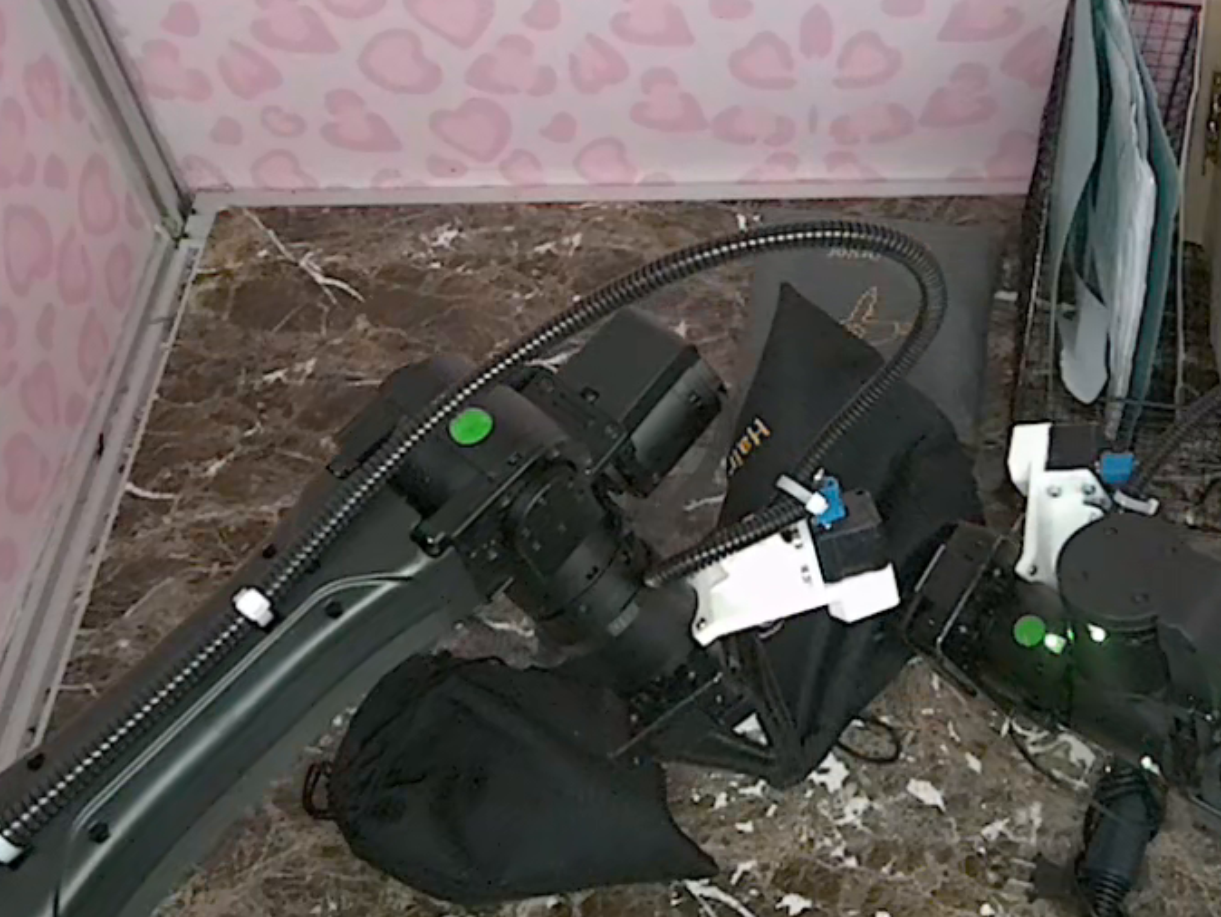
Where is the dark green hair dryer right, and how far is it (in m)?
(1124, 803), 0.848 m
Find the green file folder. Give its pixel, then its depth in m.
(1124, 292), 0.920 m
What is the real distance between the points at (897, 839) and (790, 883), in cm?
7.4
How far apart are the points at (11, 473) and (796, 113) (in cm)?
70.0
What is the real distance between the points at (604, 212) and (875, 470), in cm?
56.4
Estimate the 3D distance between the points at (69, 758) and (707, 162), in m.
0.893
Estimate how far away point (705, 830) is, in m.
0.873
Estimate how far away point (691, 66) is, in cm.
117.3
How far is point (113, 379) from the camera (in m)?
1.172
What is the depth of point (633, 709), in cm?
58.6
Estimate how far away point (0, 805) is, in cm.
42.1
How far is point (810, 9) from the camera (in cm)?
113.3
